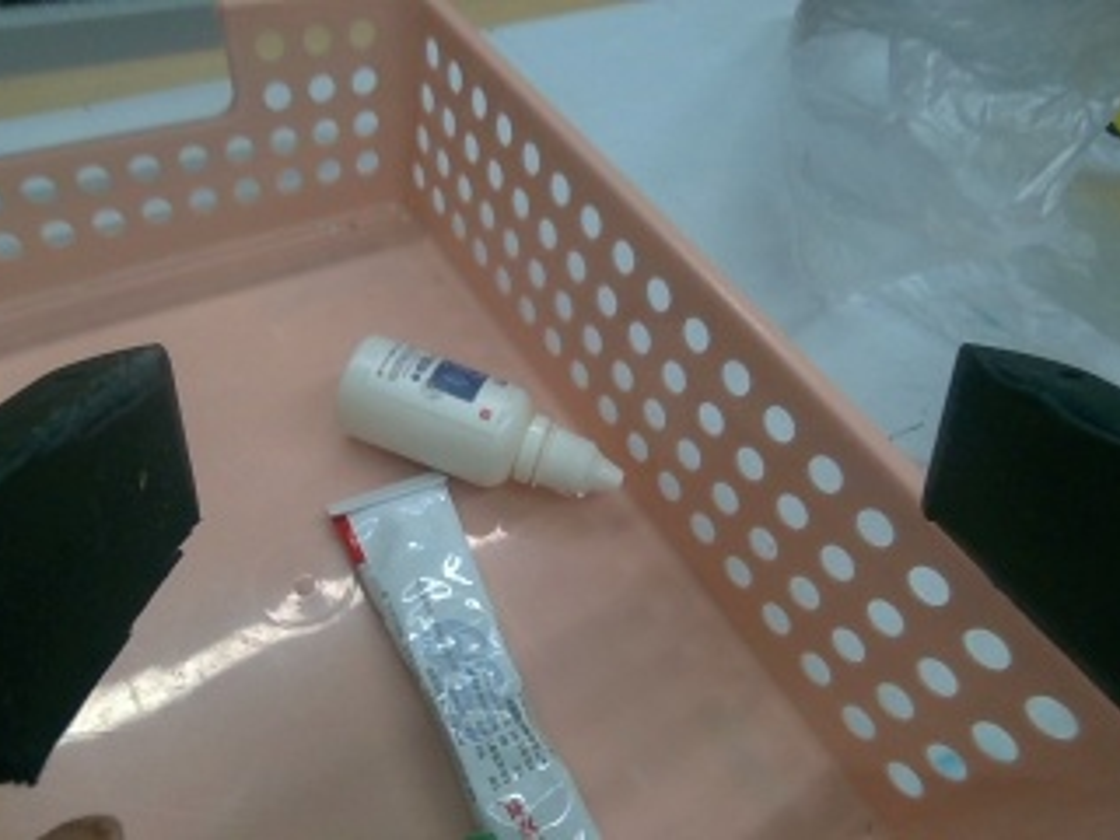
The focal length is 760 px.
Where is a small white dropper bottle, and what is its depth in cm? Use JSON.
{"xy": [453, 407], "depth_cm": 20.6}
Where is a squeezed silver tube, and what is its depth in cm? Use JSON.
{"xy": [467, 673], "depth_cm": 18.4}
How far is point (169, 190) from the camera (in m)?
0.244
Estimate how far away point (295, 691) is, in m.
0.186
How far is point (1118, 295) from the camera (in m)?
0.334
